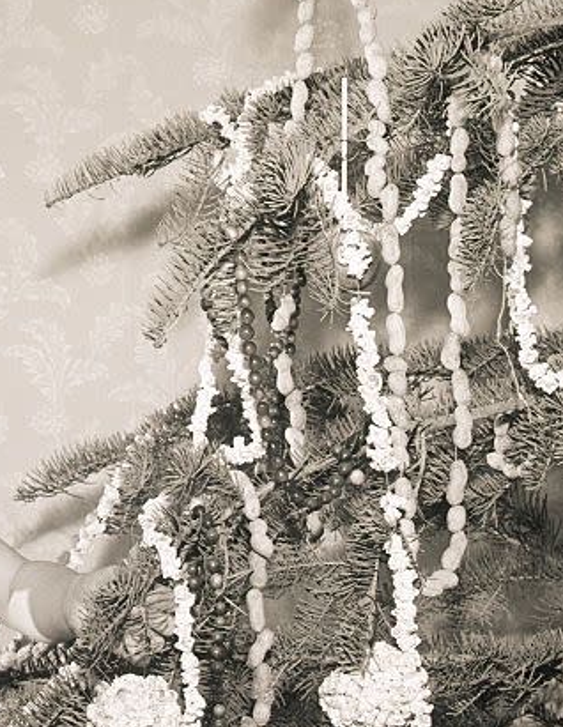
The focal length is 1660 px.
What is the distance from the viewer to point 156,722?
4.26ft

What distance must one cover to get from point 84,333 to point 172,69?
1.03 ft

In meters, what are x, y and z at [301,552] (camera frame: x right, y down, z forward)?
(0.02, 0.16, 1.40)

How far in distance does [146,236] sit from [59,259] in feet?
0.34

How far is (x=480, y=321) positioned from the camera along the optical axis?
1906 millimetres

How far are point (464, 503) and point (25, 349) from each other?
24.6 inches

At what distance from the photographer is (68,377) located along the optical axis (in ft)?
6.08

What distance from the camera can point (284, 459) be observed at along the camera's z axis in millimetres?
1429

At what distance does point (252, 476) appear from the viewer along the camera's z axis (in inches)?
55.4

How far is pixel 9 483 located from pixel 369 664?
64 centimetres

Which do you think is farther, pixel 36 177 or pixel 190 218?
pixel 36 177

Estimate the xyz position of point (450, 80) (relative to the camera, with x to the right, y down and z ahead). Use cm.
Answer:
(14, -23, 140)

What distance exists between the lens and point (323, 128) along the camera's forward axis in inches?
56.9

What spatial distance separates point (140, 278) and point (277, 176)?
0.58 metres

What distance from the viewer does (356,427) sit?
56.2 inches

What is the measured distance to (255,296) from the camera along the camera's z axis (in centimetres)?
141

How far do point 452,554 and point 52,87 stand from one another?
0.78 metres

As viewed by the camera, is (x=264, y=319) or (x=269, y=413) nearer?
(x=269, y=413)

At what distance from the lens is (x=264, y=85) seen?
1.48 m

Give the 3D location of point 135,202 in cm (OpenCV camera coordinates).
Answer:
(-17, -18, 189)
